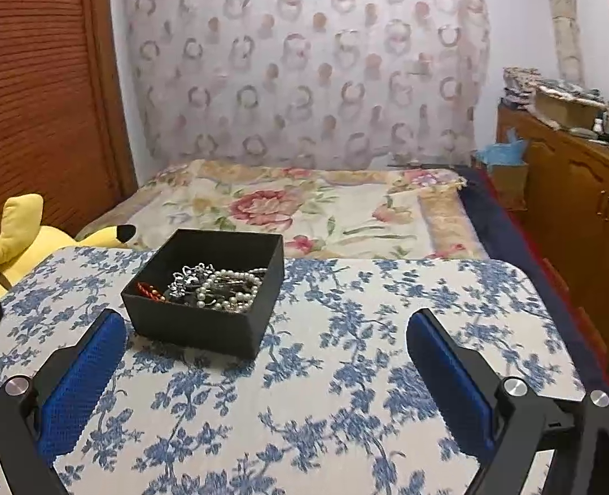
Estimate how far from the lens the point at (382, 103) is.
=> Roughly 1952 mm.
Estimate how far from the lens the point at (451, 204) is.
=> Roughly 1169 mm.
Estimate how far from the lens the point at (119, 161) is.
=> Roughly 1355 mm.
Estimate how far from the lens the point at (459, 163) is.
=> Roughly 2058 mm.
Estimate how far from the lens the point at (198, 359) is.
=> Roughly 297 mm.
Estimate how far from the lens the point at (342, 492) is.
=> Roughly 191 mm.
